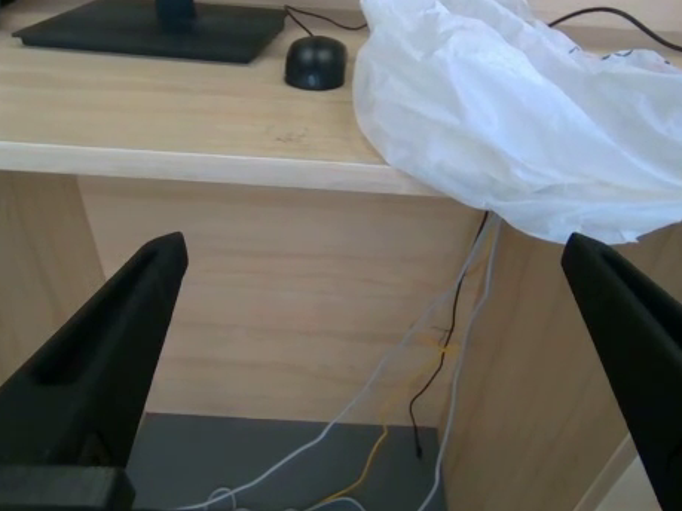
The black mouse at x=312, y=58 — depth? 0.397 meters.
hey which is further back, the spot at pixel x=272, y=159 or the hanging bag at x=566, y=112 The spot at pixel x=272, y=159.
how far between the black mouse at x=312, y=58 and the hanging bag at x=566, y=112 0.237 meters.
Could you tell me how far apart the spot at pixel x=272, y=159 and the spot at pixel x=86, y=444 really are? 0.242 meters.
